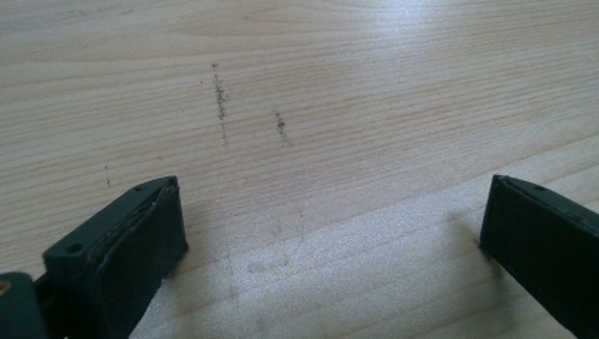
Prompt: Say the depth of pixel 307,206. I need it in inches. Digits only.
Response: 4.0

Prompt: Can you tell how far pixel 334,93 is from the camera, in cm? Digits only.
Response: 12.2

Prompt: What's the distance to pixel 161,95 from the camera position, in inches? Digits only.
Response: 4.8

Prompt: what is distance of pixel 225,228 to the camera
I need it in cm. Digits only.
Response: 9.8

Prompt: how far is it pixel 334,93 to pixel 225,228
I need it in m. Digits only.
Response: 0.066

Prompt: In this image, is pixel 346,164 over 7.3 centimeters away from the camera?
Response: yes

